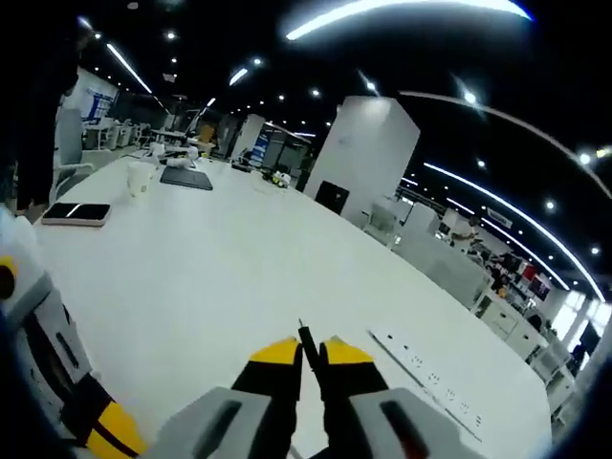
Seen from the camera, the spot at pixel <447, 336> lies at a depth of 35 cm.
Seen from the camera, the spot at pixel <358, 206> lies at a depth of 287 cm.
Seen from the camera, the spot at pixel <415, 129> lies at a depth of 272 cm.
